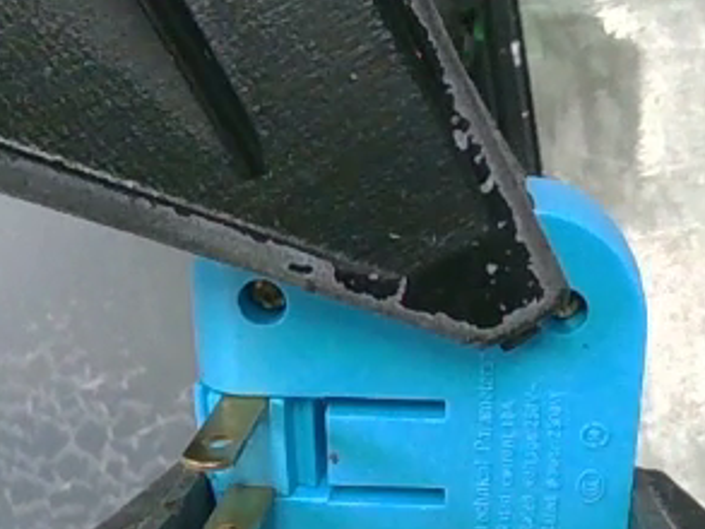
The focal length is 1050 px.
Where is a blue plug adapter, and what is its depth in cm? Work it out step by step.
Location: (415, 458)
Opposite edges: (197, 407), (635, 424)
Size in the image = √((635 − 197)² + (424 − 407)²) = 438 px
Actual size ≈ 5.5 cm
Distance = focal length × actual size ÷ size in the image = 1050 × 5.5 ÷ 438 = 13.2 cm
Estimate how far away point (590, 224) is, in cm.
12.2
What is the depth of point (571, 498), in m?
0.133
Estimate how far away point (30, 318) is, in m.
0.579
